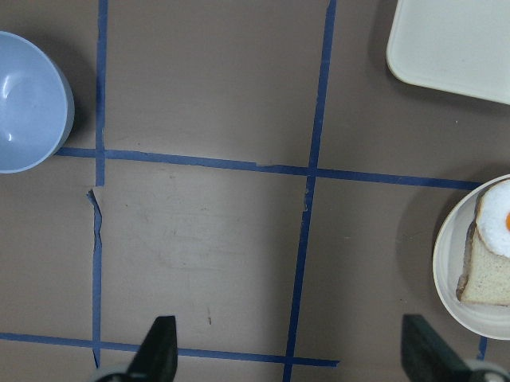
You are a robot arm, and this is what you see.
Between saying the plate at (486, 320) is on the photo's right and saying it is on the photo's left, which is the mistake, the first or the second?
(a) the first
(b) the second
(b)
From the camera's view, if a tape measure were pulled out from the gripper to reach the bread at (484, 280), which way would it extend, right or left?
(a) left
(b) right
(b)
